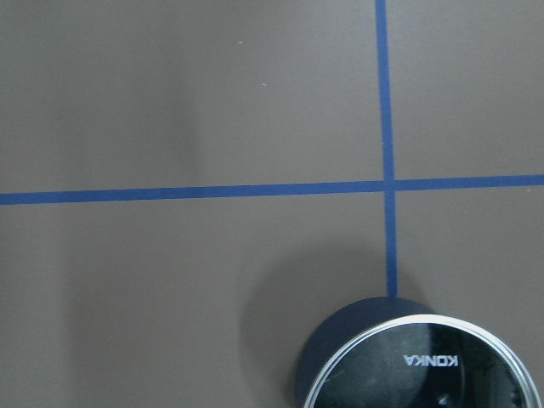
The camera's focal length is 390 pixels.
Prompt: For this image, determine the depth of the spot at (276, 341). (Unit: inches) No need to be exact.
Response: roughly 14 inches

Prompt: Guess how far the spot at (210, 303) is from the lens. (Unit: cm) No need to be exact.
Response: roughly 36 centimeters

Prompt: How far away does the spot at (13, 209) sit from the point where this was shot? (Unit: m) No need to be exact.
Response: roughly 0.35 meters

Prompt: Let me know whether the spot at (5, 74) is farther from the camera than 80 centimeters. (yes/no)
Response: no

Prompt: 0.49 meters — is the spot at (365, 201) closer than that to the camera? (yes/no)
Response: yes

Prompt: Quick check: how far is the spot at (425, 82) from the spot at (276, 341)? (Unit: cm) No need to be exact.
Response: roughly 28 centimeters

